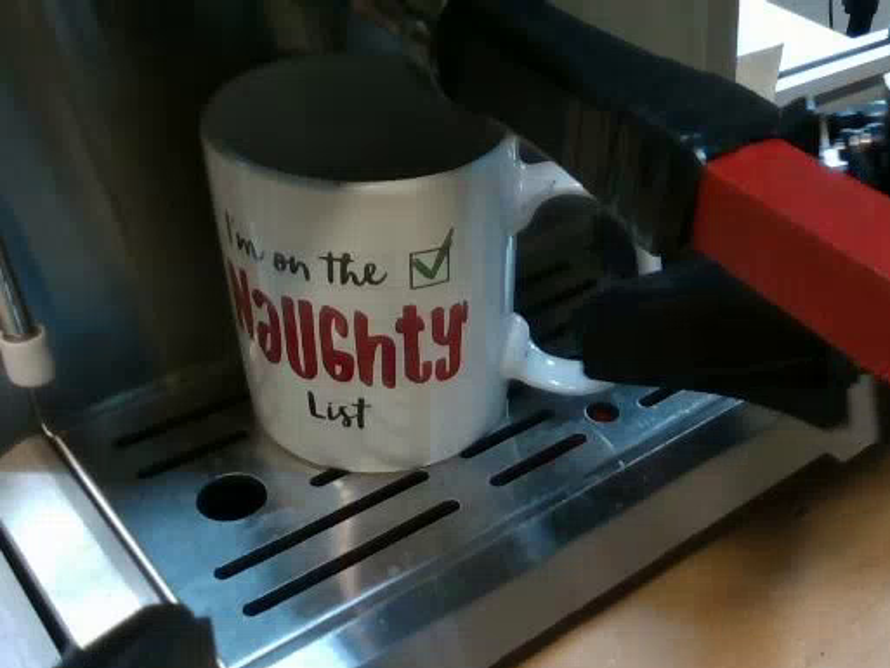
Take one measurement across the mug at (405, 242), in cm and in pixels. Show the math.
Real span ≈ 11.5 cm
Endpoints: (373, 55), (443, 458)
Span in the image = √((443 − 373)² + (458 − 55)²) = 409 px
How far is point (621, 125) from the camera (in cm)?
17.8
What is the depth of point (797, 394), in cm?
26.4
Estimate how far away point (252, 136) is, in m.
0.274
